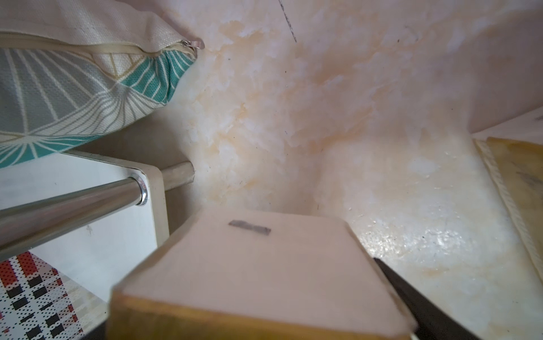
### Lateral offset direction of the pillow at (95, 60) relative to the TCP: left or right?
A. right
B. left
B

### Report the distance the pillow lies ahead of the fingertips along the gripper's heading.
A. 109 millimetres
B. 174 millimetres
A

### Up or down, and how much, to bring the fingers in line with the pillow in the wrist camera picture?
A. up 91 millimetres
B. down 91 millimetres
A

